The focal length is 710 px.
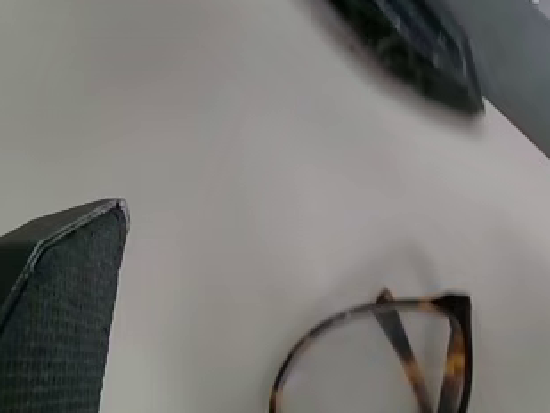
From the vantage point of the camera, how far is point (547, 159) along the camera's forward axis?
23.8 cm

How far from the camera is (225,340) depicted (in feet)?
0.597

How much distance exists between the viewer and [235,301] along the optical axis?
0.188m

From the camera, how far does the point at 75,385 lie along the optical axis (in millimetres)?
81

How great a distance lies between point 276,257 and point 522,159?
0.096m

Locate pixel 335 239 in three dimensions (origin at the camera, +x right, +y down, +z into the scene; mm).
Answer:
(18, 9, 204)

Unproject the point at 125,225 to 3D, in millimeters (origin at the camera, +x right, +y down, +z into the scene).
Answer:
(-22, 3, 105)

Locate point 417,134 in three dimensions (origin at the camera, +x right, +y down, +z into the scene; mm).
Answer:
(48, -24, 233)

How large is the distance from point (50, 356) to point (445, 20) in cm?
19.2

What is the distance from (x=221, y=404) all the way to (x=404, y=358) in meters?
0.049

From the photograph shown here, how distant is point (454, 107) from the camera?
9.43 inches

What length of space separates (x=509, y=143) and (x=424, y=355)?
9.0cm

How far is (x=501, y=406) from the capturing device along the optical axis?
180 millimetres

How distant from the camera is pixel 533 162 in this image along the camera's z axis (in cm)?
23.6

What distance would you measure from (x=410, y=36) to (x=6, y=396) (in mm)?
190

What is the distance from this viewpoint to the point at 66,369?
7.9cm

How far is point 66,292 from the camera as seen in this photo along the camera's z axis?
0.080 meters
